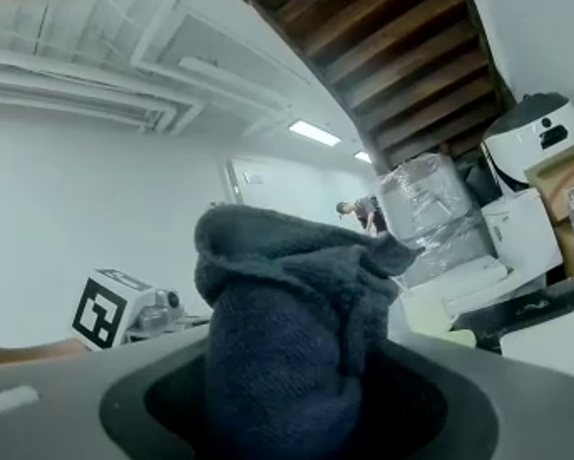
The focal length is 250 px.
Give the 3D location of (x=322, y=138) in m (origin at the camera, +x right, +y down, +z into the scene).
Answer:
(0.485, -1.280, 3.350)

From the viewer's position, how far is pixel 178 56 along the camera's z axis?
165.4 centimetres

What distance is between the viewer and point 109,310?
20.7 centimetres

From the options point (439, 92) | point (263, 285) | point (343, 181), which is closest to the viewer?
point (263, 285)

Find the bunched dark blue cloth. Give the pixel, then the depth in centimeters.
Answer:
(283, 340), 6.7 centimeters

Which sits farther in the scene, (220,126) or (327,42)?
(220,126)

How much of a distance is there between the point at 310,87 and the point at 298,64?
0.54 m

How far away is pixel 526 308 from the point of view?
0.35m

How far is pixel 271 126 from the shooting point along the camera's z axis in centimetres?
277.1

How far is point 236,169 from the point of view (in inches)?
104.80

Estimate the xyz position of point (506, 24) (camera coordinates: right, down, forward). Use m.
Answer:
(1.401, -1.281, 0.968)

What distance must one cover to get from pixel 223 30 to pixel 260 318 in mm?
1957

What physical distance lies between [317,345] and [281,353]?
11 mm

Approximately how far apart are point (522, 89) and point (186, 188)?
2955 millimetres

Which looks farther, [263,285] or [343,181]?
[343,181]

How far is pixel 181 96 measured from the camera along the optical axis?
176.7cm

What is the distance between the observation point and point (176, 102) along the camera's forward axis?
1.89 meters

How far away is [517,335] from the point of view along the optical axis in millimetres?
300
